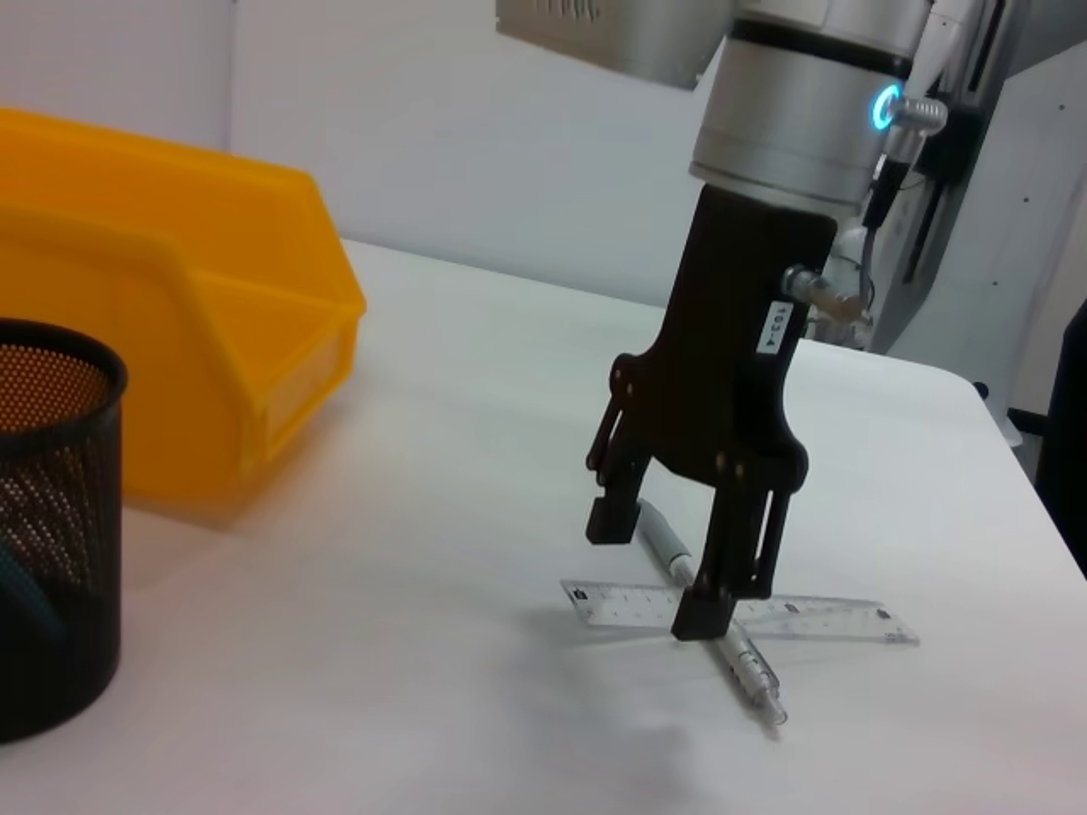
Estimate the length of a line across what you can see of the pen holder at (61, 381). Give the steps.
Actual size ≈ 12.0 cm
Edge pixels: (63, 330), (63, 720)
Size in the image = 720 - 330 = 390 px
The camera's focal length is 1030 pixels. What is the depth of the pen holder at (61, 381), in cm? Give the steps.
Distance from the camera = focal length × actual size / size in the image = 1030 × 12.0 / 390 = 31.7 cm
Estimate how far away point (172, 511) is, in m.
0.432
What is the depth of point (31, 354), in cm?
33.1
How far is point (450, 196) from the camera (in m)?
0.812
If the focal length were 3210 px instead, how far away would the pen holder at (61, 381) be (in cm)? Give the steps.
Distance from the camera = focal length × actual size / size in the image = 3210 × 12.0 / 390 = 98.8 cm
